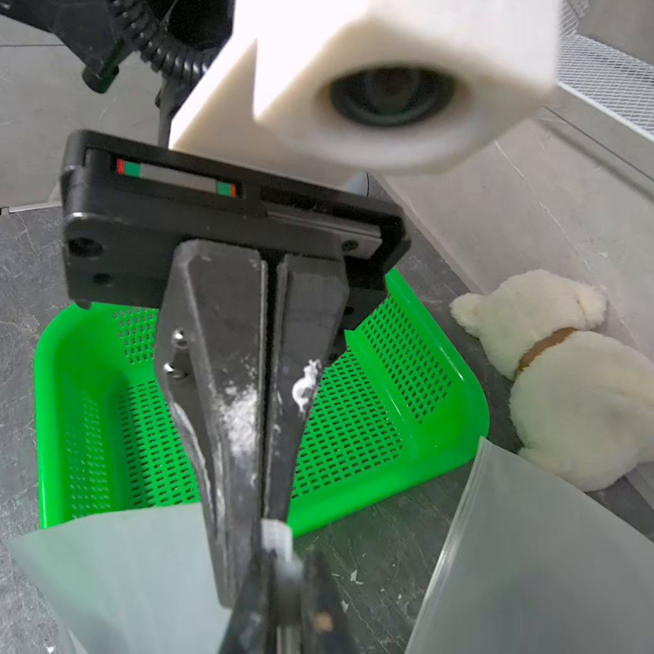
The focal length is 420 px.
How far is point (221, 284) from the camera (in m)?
0.106
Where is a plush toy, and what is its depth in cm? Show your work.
Pixel: (589, 375)
Edge pixels: (539, 269), (636, 467)
Size in the image = sqrt((636 - 539)^2 + (467 - 269)^2) = 220 px
Actual size: about 21.6 cm
Distance from the camera = focal length * actual size / size in the image = 420 * 21.6 / 220 = 41.2 cm
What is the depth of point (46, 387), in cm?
35.6
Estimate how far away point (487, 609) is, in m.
0.319
